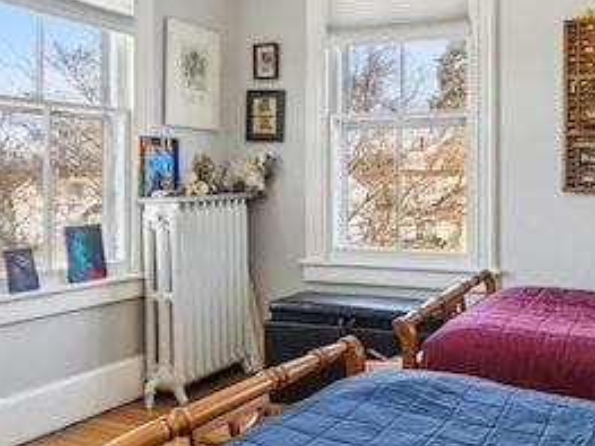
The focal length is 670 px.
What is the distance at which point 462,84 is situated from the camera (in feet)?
11.0

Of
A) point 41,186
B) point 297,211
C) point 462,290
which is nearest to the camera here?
point 462,290

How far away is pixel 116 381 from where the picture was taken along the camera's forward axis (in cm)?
356

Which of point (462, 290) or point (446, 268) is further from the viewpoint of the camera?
point (446, 268)

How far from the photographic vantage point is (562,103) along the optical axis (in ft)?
9.88

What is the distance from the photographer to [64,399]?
10.9 feet

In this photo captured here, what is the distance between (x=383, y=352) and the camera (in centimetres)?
314

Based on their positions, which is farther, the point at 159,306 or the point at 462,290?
the point at 159,306

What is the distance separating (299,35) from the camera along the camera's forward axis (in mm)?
3785

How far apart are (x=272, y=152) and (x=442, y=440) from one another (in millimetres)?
2743

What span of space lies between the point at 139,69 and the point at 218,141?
68cm

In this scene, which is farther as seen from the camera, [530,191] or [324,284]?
[324,284]

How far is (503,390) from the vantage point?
5.40ft

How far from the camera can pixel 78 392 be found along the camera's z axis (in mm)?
3373

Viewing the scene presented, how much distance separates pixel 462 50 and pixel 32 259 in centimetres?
223

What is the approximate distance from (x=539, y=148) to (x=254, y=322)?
1.91 m

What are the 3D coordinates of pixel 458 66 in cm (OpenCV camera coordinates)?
(84, -82, 335)

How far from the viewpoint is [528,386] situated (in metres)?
1.98

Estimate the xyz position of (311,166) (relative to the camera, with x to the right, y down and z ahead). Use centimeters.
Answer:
(10, -32, 377)

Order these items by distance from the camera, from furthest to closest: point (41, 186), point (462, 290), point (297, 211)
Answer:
1. point (297, 211)
2. point (41, 186)
3. point (462, 290)

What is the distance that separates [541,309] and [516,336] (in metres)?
0.37

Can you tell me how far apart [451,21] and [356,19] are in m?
0.55

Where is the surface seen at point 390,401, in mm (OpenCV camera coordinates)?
(225, 413, 1581)
